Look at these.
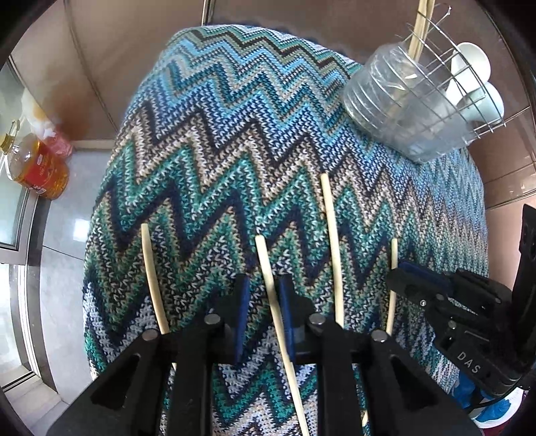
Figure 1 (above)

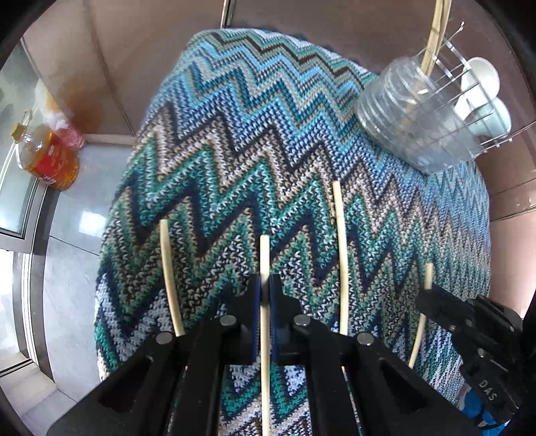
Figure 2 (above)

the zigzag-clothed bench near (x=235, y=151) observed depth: 13.7 cm
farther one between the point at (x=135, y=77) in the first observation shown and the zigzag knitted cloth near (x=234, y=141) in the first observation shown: the point at (x=135, y=77) in the first observation shown
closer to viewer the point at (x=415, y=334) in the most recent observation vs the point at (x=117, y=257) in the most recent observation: the point at (x=117, y=257) in the most recent observation
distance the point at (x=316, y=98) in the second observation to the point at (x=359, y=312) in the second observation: 19.8 cm
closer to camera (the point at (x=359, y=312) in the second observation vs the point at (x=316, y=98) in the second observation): the point at (x=359, y=312) in the second observation
